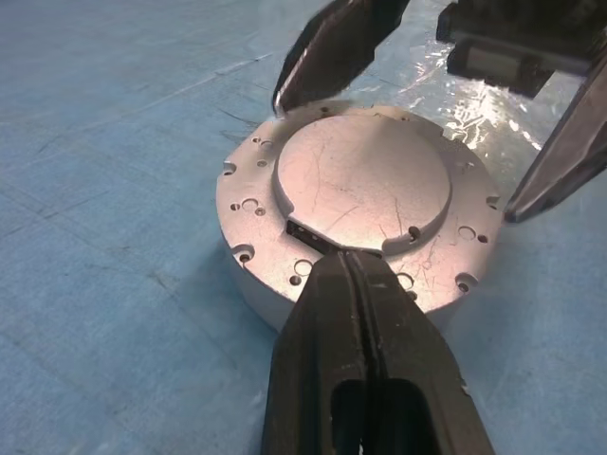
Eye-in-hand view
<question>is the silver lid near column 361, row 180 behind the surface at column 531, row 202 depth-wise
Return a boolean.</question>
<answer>True</answer>
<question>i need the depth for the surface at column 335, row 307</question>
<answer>70 millimetres.</answer>
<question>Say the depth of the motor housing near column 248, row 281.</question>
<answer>107 millimetres.</answer>
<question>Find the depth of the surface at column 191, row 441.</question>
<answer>105 millimetres.</answer>
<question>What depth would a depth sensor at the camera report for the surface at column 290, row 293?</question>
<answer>100 millimetres.</answer>
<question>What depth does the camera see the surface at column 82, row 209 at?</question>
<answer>165 millimetres.</answer>
